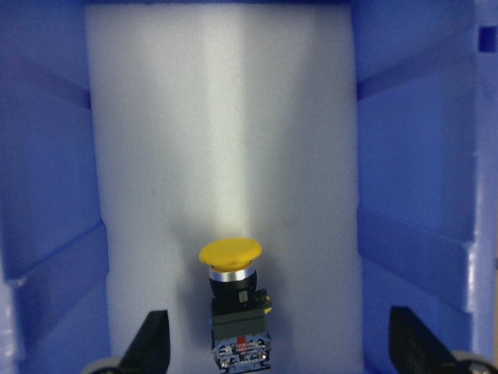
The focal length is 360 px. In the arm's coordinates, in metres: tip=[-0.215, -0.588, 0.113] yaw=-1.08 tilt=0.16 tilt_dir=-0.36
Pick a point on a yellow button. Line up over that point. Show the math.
Yellow button: at (229, 255)
Spot straight below the gripper: (258, 280)
Offset right in the image ≈ -0.017 m
Offset up in the image ≈ 0.017 m
Image right, in the arm's axes = (cos(yaw), sin(yaw)) = (cos(-1.08), sin(-1.08)) = (0.471, -0.882)
Image up, in the arm's axes = (-sin(yaw), cos(yaw)) = (0.882, 0.471)
Move = offset right × image right + offset up × image up = -0.017 × (0.471, -0.882) + 0.017 × (0.882, 0.471) = (0.007, 0.023) m
Target = tip + move = (-0.215, -0.588) + (0.007, 0.023) = (-0.208, -0.565) m
Length of the move = √(0.007² + 0.023²) = 0.024 m
Lined up before moving (within 0.02 m)? 0.024 ≥ 0.02, so no
